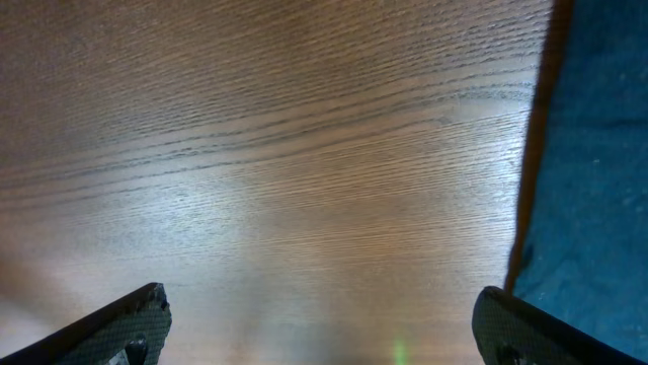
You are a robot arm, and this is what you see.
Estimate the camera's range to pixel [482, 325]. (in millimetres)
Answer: That's 91mm.
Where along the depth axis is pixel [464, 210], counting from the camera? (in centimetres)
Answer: Close to 19.5cm.
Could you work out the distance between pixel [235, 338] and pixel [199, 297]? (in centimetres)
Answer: That's roughly 7.4cm.
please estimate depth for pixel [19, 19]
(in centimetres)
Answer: The camera is 16.7cm from pixel [19, 19].
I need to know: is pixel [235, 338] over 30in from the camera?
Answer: Nope
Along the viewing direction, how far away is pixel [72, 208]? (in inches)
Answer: Its depth is about 10.1in.
